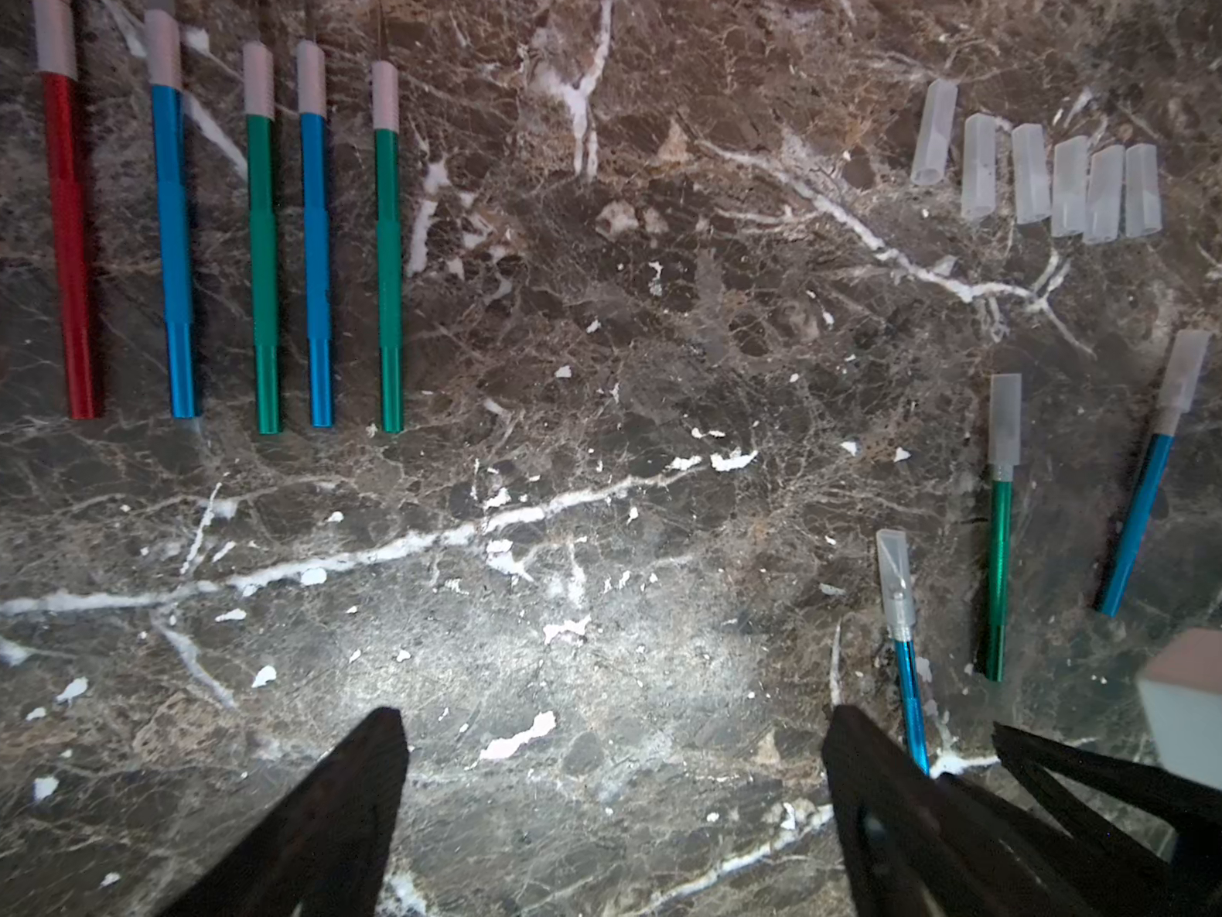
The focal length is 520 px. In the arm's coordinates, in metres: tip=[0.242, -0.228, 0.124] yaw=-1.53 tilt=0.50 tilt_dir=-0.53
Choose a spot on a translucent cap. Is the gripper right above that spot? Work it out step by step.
Translucent cap: at (895, 570)
Going straight down, the gripper lands at: (530, 564)
Offset right in the image: about 0.162 m
Offset up in the image: about -0.013 m
Image right, in the arm's axes = (cos(yaw), sin(yaw)) = (cos(-1.53), sin(-1.53)) = (0.041, -0.999)
Image up, in the arm's axes = (-sin(yaw), cos(yaw)) = (0.999, 0.041)
Move = offset right * image right + offset up * image up = 0.162 * (0.041, -0.999) + (-0.013) * (0.999, 0.041) = (-0.006, -0.162) m
New position = tip + move = (0.242, -0.228) + (-0.006, -0.162) = (0.236, -0.390) m
Distance to move = sqrt((-0.006)^2 + (-0.162)^2) = 0.162 m
Lined up (within 0.02 m)? 0.162 >= 0.02, so no
